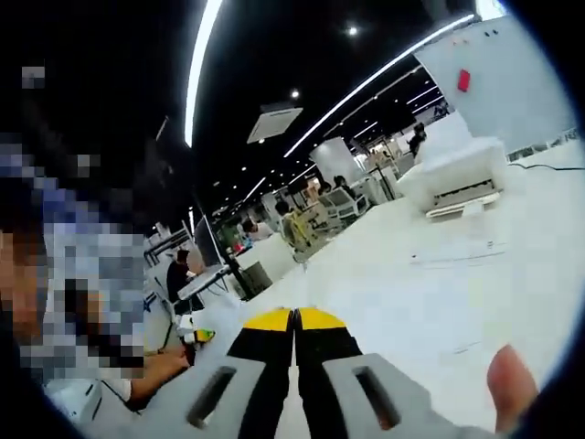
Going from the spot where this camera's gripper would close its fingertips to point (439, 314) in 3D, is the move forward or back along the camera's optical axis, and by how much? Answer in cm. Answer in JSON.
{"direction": "forward", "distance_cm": 7.3}

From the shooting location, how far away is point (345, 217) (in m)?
3.126

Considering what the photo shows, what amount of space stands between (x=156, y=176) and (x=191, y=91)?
1365 millimetres

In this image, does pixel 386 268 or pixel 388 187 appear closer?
pixel 386 268

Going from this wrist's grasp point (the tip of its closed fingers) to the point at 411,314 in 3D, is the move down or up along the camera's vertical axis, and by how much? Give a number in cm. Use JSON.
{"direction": "down", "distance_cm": 9.5}

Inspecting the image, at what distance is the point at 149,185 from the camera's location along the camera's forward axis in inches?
33.43

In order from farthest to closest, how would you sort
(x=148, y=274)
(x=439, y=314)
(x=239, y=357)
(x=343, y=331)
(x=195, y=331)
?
(x=148, y=274), (x=195, y=331), (x=439, y=314), (x=343, y=331), (x=239, y=357)

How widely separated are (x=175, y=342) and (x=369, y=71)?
236.80 inches

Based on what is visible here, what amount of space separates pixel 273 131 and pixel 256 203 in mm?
1879

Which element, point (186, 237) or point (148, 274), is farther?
point (186, 237)

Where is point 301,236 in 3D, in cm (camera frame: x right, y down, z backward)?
(11.3, 20.8, -273.2)

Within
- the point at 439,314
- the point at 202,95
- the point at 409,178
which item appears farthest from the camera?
the point at 202,95

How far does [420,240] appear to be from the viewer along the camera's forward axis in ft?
1.425

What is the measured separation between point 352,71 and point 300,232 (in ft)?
10.308

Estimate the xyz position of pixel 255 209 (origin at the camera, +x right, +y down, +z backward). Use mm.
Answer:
(-939, -296, -4720)

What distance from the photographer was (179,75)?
1.369m

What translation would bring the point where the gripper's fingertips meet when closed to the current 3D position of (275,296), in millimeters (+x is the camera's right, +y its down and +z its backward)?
(-70, 195, -479)

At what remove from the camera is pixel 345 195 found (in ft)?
9.661

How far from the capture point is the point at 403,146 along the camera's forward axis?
244.4cm

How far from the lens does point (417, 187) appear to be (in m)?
0.539

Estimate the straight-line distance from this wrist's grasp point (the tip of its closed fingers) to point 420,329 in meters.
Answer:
0.214

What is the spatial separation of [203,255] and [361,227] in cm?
85.4

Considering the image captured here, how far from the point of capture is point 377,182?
10.989 feet

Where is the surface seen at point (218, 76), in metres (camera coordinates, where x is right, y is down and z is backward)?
(-0.934, -1.808, -1.742)

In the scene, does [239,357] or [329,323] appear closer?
[239,357]

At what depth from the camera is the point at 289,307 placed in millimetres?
494

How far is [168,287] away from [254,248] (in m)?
1.306
